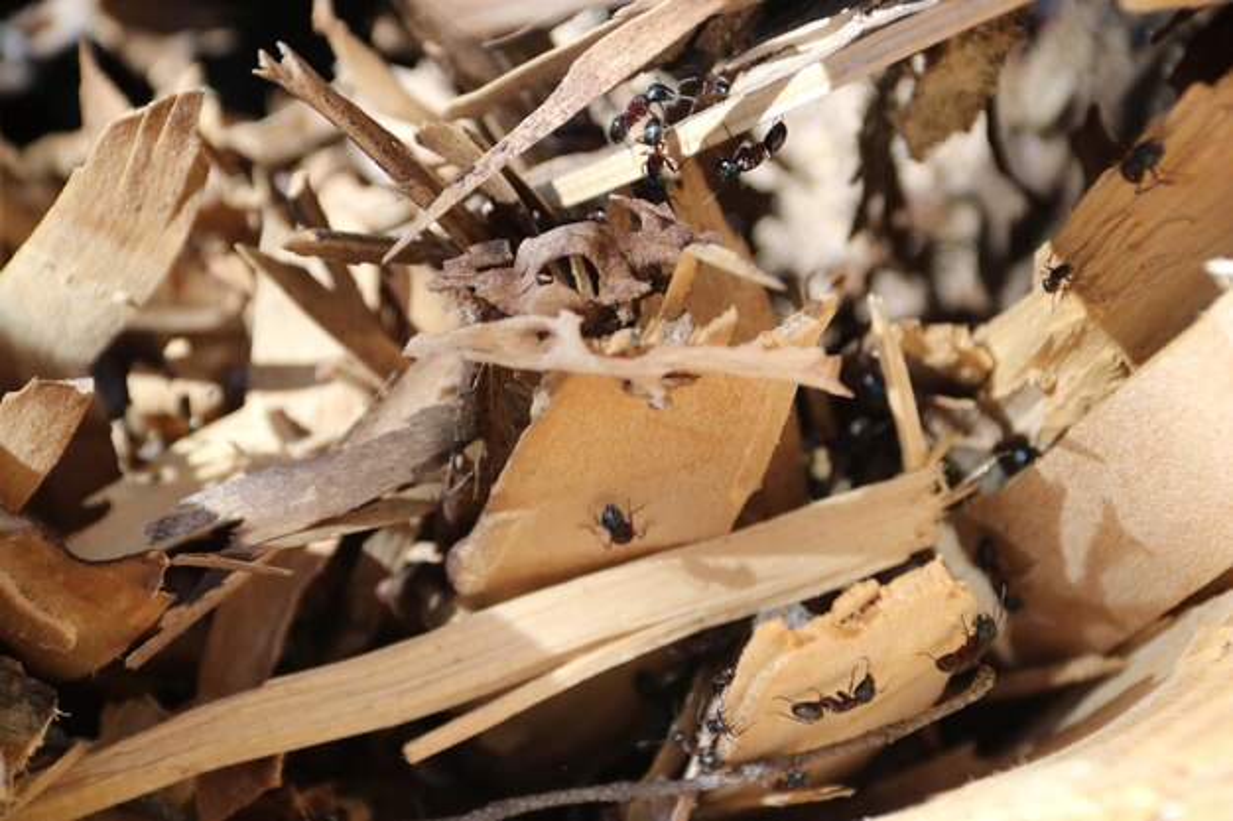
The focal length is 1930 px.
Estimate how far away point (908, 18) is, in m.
0.126
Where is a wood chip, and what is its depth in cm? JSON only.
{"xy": [312, 485], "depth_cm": 13.0}
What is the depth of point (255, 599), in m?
0.139
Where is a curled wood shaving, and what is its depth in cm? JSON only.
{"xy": [637, 371], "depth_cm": 11.8}
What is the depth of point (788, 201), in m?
0.149
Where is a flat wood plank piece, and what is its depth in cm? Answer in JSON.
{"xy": [625, 473], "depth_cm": 13.0}
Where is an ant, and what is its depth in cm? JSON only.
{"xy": [836, 699], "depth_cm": 12.9}
